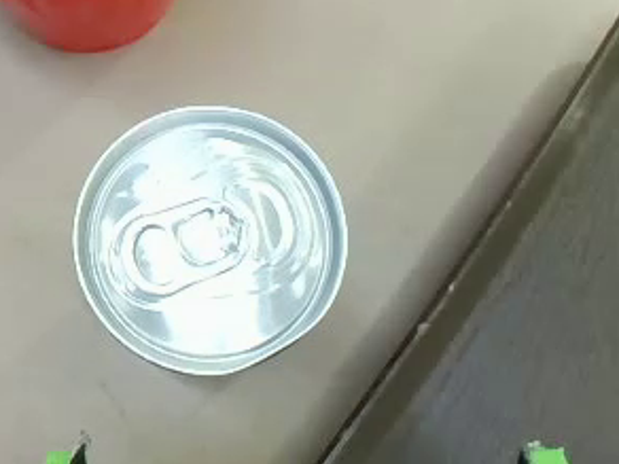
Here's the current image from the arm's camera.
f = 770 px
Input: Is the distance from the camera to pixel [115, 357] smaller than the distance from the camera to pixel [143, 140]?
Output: No.
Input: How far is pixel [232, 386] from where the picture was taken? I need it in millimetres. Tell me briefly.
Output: About 246 millimeters from the camera.
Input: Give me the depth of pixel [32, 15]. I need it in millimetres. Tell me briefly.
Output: 209 millimeters or so.
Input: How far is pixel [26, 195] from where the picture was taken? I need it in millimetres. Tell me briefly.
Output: Close to 246 millimeters.
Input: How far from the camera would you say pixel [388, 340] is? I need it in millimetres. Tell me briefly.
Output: 256 millimeters, roughly.
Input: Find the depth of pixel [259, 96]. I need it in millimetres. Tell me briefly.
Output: Close to 264 millimeters.
